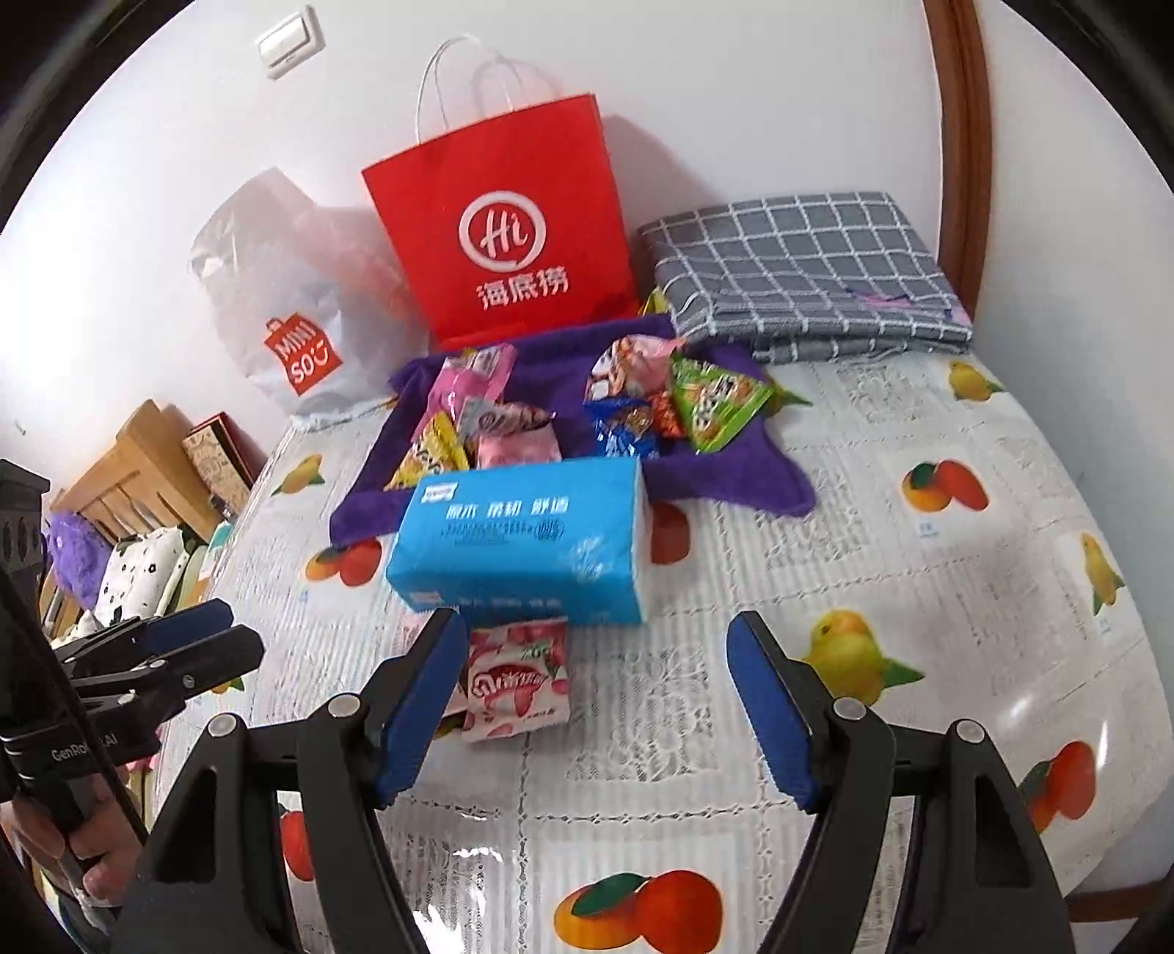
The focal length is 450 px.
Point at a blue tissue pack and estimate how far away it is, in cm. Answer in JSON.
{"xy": [540, 541], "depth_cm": 24.0}
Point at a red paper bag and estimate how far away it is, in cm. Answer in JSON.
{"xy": [503, 223], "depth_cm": 35.9}
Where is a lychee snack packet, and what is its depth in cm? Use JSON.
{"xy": [519, 684], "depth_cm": 23.2}
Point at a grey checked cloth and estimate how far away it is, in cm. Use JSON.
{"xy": [829, 276], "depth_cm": 39.5}
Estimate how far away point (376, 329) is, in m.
0.428
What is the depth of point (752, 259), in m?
0.417
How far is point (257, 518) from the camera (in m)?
0.415
